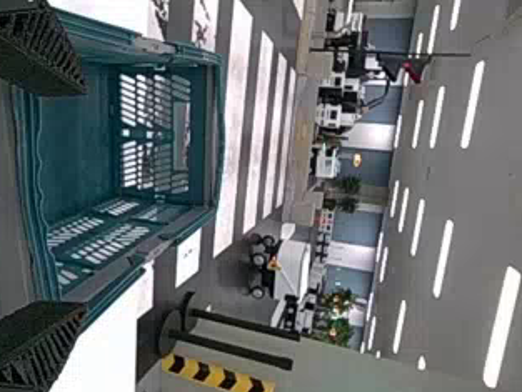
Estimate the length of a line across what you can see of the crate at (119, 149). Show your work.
True size ≈ 19.6 cm
Edges: (118, 29), (118, 292)
Size in pixels = 292 - 29 = 263 px
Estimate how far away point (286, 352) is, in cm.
288.4
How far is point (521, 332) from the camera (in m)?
3.155
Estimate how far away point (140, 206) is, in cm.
48.5
